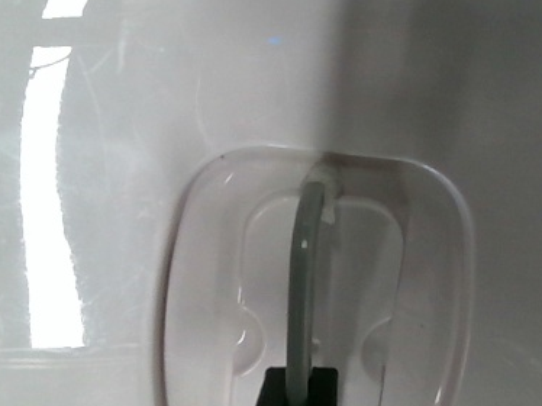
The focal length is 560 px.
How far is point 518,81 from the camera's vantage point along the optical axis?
0.180 metres

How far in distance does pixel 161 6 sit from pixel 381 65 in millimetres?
73

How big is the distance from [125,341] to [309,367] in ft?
0.278

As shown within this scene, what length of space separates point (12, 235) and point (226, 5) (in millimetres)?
108

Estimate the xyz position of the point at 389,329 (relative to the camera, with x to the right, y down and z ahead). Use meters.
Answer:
(0.044, 0.047, 0.205)

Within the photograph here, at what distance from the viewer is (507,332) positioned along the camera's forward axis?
0.674 ft

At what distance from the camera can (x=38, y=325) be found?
21.3cm

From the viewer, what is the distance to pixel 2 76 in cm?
18.9

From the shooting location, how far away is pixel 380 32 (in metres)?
0.178

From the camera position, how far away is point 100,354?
0.216m

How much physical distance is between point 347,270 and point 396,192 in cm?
3.3

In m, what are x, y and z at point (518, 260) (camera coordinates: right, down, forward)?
(0.091, 0.021, 0.197)

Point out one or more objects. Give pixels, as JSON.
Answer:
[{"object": "clear upright handle", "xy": [306, 257]}]

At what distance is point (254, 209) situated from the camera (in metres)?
0.197

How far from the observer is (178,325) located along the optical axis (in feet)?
0.688
